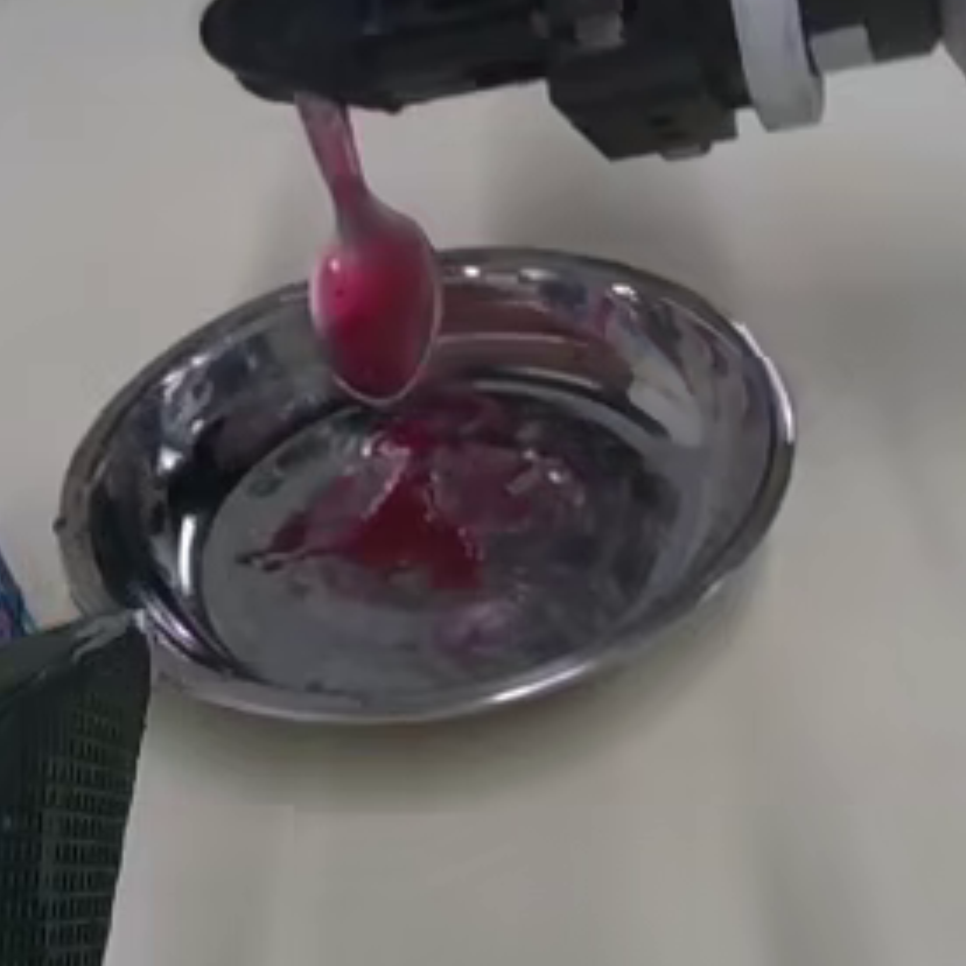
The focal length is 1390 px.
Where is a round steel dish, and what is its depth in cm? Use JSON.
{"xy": [747, 439], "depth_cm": 26.6}
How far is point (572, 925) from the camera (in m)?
0.21
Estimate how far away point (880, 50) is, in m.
0.24
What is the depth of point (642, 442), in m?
0.28
